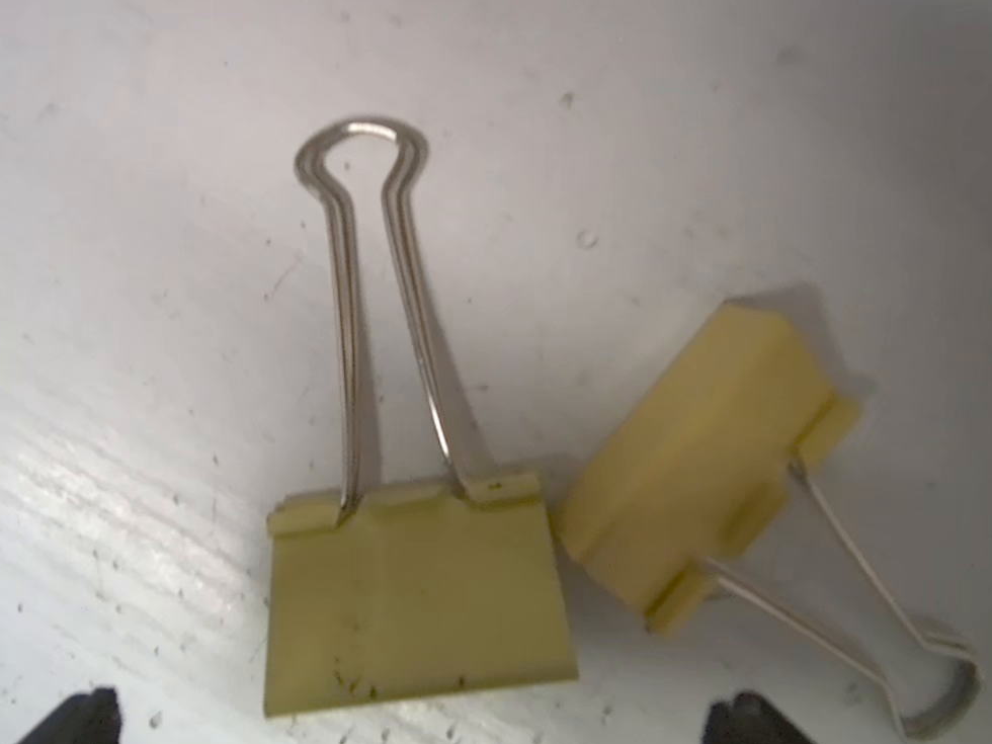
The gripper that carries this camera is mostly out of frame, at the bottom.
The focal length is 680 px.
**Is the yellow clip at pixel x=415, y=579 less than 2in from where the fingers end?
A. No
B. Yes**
B

